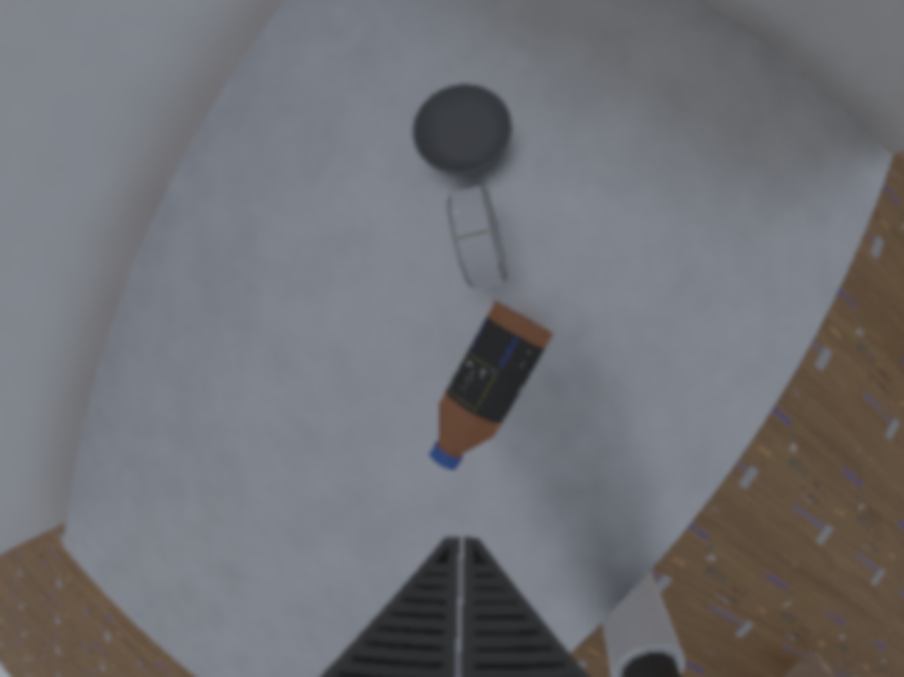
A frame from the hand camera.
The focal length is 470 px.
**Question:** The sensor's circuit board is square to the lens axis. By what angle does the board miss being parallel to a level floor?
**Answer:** 10°.

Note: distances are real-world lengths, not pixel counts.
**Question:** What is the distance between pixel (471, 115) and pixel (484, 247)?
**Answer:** 16.5 cm.

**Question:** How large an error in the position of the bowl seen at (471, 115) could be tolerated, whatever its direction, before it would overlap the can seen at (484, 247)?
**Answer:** 2.5 cm.

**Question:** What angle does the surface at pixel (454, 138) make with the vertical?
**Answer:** 89°.

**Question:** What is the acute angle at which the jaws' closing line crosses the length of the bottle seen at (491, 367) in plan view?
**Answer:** 63°.

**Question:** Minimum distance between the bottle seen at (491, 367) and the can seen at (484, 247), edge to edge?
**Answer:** 1.4 cm.

